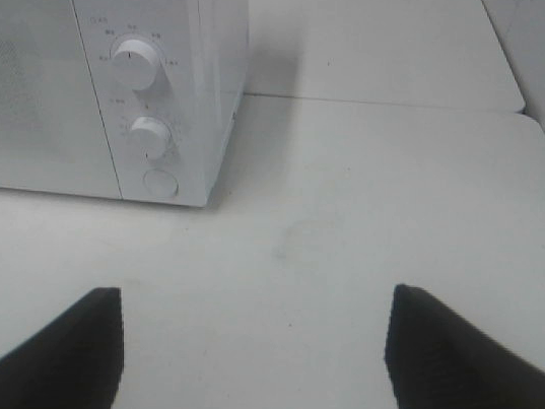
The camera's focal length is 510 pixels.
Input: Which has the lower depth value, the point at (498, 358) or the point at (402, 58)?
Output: The point at (498, 358).
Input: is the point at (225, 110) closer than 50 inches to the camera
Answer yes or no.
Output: Yes.
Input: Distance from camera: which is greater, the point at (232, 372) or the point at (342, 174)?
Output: The point at (342, 174).
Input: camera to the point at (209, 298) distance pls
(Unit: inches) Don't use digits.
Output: Eighteen inches.
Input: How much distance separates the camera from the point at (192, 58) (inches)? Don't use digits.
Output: Sixteen inches.
